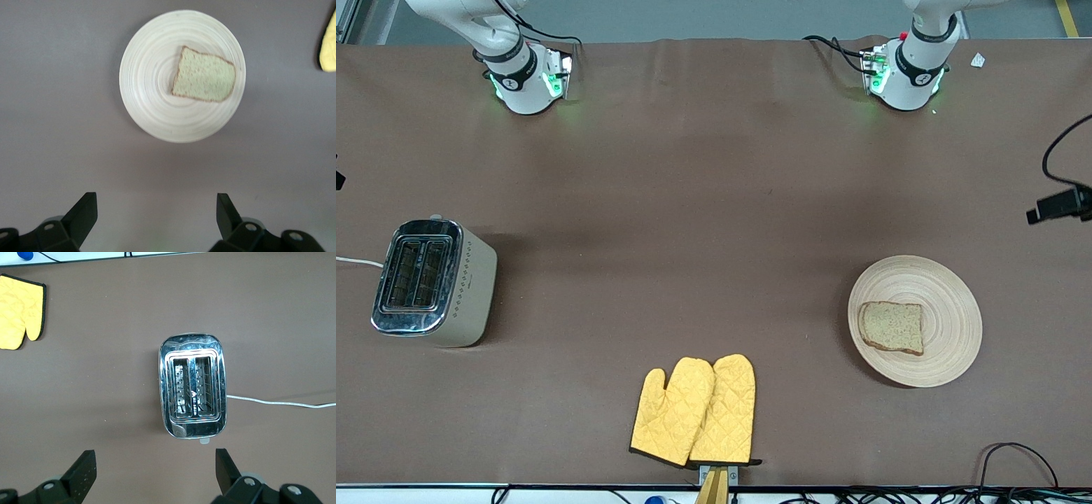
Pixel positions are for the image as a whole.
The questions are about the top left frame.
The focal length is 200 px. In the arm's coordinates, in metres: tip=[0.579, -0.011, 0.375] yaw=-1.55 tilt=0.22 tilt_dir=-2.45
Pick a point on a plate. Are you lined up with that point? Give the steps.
Plate: pixel (153, 95)
Going straight down, the gripper lands at: (145, 117)
Error right in the picture ≈ 0.022 m
Error up in the picture ≈ 0.052 m
Picture right, in the arm's axes = (cos(yaw), sin(yaw)) = (cos(-1.55), sin(-1.55)) = (0.021, -1.000)
Picture up, in the arm's axes = (-sin(yaw), cos(yaw)) = (1.000, 0.021)
Move = error right * picture right + error up * picture up = 0.022 * (0.021, -1.000) + 0.052 * (1.000, 0.021) = (0.052, -0.021) m
Target = tip + move = (0.579, -0.011) + (0.052, -0.021) = (0.631, -0.032) m
Distance to move = sqrt(0.052^2 + (-0.021)^2) = 0.056 m
Lined up (within 0.02 m)? 0.056 >= 0.02, so no
